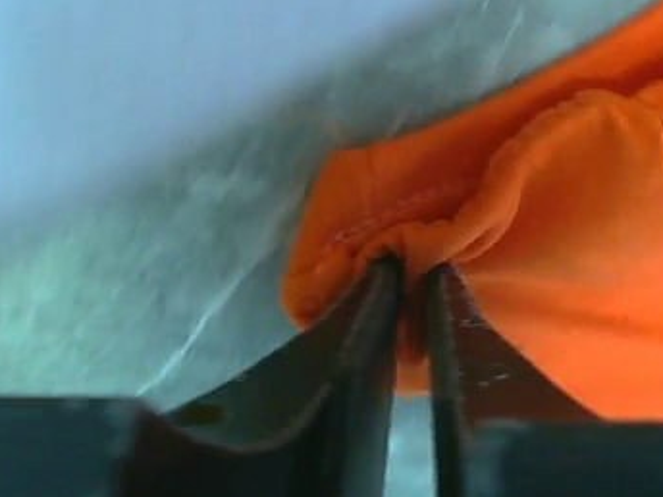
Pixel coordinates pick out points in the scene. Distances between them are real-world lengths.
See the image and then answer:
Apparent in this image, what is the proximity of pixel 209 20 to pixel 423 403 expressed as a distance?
0.100 m

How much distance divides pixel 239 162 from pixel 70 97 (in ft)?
0.095

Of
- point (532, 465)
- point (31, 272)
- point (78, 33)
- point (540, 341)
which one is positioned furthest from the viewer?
point (540, 341)

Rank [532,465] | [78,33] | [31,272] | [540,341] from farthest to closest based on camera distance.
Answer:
[540,341]
[31,272]
[78,33]
[532,465]

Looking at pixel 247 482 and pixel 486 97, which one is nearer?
pixel 247 482

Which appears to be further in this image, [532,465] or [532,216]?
[532,216]

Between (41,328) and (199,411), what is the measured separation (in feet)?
0.259

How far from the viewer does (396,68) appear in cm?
13.1

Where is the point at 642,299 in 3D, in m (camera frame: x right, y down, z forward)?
(0.068, 0.011, 0.158)

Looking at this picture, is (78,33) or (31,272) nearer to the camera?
(78,33)

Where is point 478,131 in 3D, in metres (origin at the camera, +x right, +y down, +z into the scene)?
(0.027, -0.022, 0.138)

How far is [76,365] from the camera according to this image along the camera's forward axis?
6.03 inches

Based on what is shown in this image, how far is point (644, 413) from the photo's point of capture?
0.182 metres

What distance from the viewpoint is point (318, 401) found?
0.082m

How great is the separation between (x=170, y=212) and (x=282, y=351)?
4.9cm

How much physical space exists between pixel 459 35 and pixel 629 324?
78 millimetres

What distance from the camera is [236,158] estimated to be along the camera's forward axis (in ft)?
0.445

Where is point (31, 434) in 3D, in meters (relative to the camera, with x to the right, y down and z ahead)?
(-0.013, 0.008, 0.036)

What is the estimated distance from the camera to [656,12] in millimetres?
130

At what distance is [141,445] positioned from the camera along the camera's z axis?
0.040 metres

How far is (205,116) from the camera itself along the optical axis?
0.428 ft

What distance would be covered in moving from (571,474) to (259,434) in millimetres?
42

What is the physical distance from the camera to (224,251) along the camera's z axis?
14.5cm
